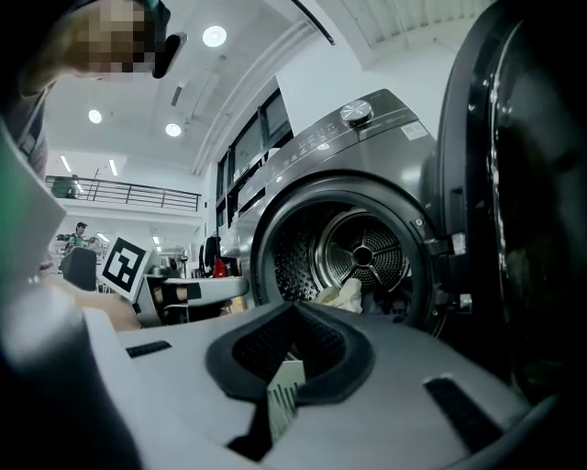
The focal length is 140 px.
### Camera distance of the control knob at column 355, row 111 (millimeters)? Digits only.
205

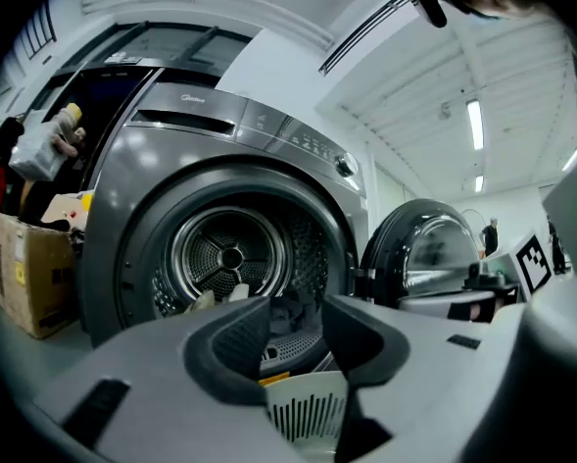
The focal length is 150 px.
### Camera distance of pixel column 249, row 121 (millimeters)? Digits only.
225

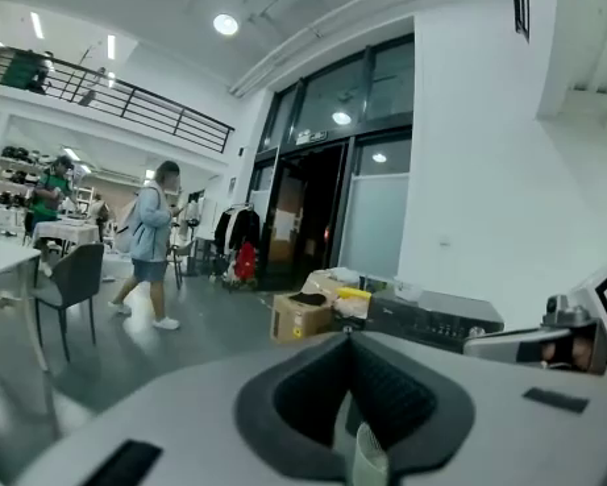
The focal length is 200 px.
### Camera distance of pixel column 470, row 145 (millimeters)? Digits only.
1201

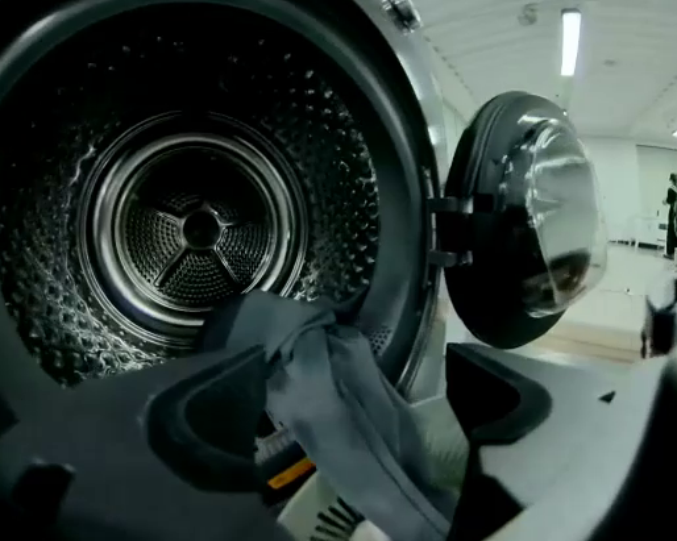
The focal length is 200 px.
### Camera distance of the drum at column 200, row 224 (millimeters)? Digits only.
439

